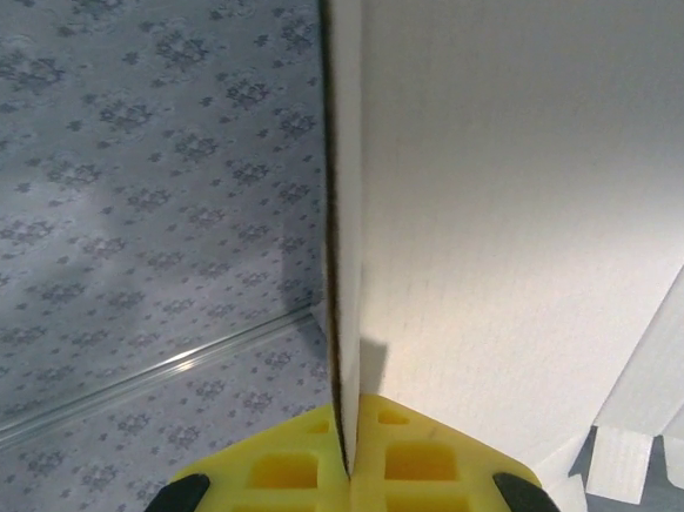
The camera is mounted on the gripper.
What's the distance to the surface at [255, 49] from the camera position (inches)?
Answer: Its depth is about 18.8 in.
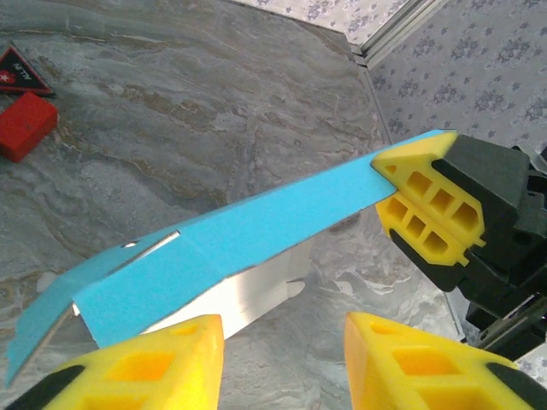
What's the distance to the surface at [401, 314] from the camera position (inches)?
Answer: Its depth is about 21.0 in.
